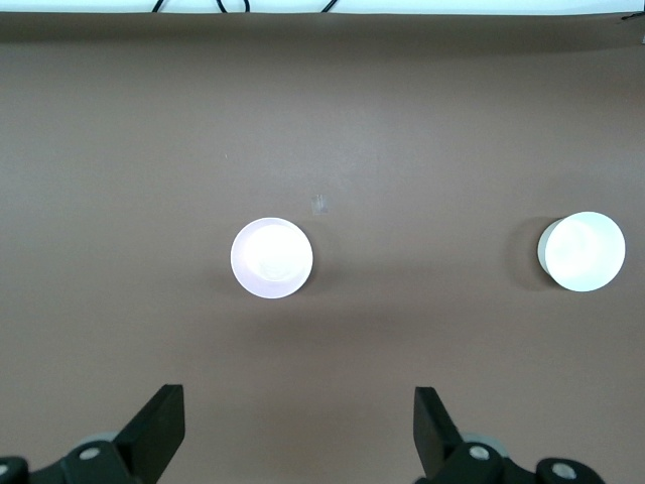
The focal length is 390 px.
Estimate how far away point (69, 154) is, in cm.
59.4
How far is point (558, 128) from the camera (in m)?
0.59
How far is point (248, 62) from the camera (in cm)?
58.1
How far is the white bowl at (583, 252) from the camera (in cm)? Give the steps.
Real size ≈ 12.1 cm
Edges: (542, 268), (623, 237)
Apparent size = √((623 - 542)² + (268 - 237)²) = 87 px
Depth = focal length · real size / apparent size = 390 · 12.1 / 87 = 54.2 cm
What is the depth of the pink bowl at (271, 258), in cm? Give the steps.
Real size ≈ 12.4 cm
Edges: (230, 258), (312, 258)
Apparent size = 312 - 230 = 82 px
Depth = focal length · real size / apparent size = 390 · 12.4 / 82 = 59.0 cm
